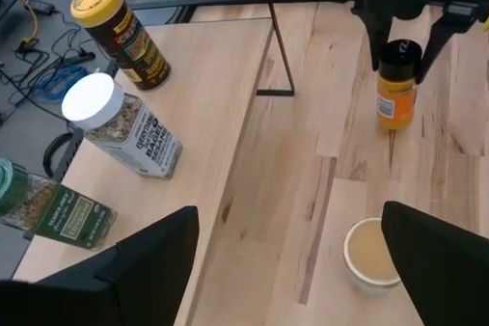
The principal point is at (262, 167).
Estimate the position of the white lid with respect to the gripper's fingertips: three numbers x, y, z in inches, camera axes x right, y down, z forward.
(-5.3, -2.7, 4.7)
